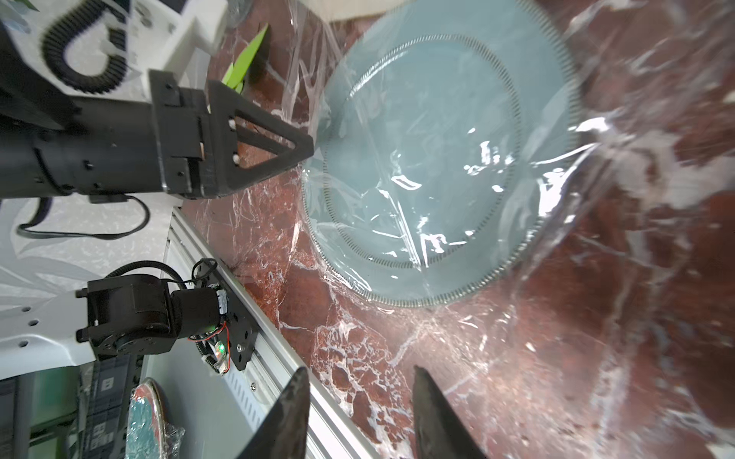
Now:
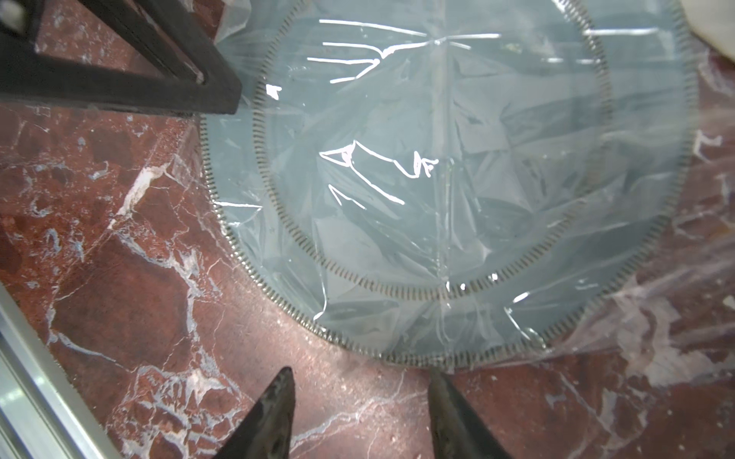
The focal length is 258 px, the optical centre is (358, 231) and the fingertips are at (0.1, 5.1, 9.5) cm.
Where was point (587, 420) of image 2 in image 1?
[621, 264]
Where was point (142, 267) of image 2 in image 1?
[306, 274]
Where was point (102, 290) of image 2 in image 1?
[293, 293]
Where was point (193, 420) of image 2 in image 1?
[347, 351]
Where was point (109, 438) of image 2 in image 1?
[313, 373]
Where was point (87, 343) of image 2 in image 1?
[293, 323]
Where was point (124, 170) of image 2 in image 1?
[288, 229]
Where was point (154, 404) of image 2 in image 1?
[327, 347]
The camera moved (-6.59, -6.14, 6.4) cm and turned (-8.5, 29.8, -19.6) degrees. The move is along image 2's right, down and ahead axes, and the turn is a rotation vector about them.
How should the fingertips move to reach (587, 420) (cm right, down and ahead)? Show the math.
In image 1: (621, 264)
Lens distortion: small
Without the rotation = (621, 264) rotated by (8.5, -29.8, 19.6) degrees = (418, 265)
Disparity in x = 418 - 587 = -169 px
Pixels from centre = 418 - 358 = 60 px
Depth = (focal length × move right - pixels from centre × move ahead) / disparity = (258 × (-6.59) - 60 × 6.4) / (-169) = (-1700.22 - 384) / (-169) = -2084.22 / (-169) = 12.3 cm
Right of the camera ≈ 10.9 cm
Down from the camera ≈ 8.5 cm
Offset = (right, down, depth) - fingertips = (10.9, 8.5, 12.3) - (0.1, 5.1, 9.5) = (10.8, 3.4, 2.8) cm
If I closed now, would that point be between the fingertips? no
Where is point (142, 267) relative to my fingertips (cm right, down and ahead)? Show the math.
In image 1: (306, 274)
Lens distortion: small
Without the rotation = (306, 274) rotated by (8.5, -29.8, 19.6) degrees = (127, 189)
Disparity in y = 189 - 267 = -78 px
Pixels from centre = 189 - 231 = -42 px
Depth = (focal length × move down - pixels from centre × move ahead) / disparity = (258 × (-6.14) - (-42) × 6.4) / (-78) = (-1584.12 - (-268.8)) / (-78) = -1315.32 / (-78) = 16.9 cm
Right of the camera = (x - centre x) × depth / focal length = (142 - 358) × 16.9 / 258 = -14.1 cm
Down from the camera = (y - centre y) × depth / focal length = (267 - 231) × 16.9 / 258 = 2.4 cm
Offset = (right, down, depth) - fingertips = (-14.1, 2.4, 16.9) - (0.1, 5.1, 9.5) = (-14.2, -2.7, 7.4) cm
If I closed now, would that point be between the fingertips? no
